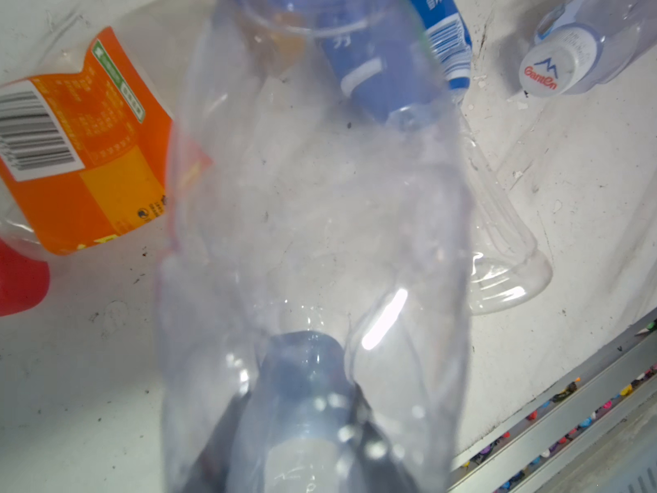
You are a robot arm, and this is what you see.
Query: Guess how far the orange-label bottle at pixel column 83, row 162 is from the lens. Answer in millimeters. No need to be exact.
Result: I'd say 103 mm.
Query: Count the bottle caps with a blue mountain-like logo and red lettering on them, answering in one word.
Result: One
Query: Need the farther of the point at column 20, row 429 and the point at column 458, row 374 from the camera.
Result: The point at column 458, row 374, by depth.
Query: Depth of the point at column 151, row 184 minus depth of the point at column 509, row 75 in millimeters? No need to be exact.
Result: That's about -97 mm.
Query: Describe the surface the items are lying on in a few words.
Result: A scuffed white surface
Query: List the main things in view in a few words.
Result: Clear plastic bottles, some with labels, and a metal rail
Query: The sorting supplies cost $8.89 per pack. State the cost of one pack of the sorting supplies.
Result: One pack of the sorting supplies costs $8.89.
